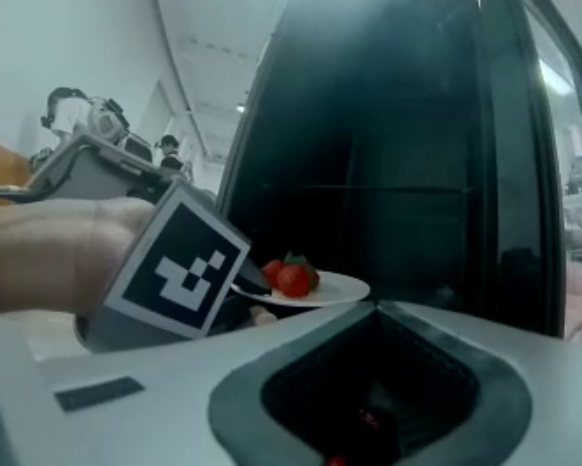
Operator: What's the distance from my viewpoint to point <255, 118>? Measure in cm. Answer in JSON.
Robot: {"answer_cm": 38.0}
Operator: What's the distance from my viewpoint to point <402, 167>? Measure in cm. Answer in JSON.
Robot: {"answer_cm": 53.3}
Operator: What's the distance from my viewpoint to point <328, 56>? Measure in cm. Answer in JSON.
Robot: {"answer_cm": 47.4}
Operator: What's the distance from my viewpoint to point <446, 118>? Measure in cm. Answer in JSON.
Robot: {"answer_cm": 48.0}
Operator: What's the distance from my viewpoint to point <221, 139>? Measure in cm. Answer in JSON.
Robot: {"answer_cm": 594.5}
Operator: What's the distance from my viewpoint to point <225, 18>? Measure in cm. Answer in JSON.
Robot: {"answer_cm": 251.0}
